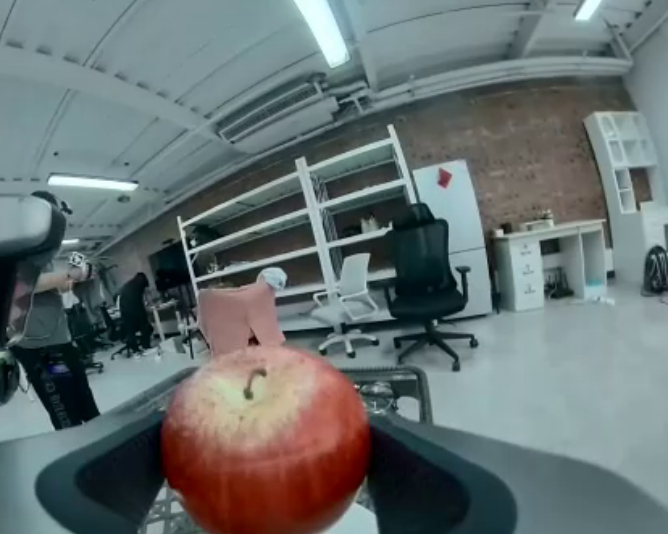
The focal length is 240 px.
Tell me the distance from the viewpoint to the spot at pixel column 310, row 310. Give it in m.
2.848 meters

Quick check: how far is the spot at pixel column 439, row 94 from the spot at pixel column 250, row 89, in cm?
197.1 centimeters

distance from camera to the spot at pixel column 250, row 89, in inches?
78.8 inches

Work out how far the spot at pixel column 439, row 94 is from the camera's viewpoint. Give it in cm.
241.9 centimeters

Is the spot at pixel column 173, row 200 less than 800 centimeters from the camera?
yes

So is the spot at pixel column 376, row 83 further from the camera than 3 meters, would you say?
no

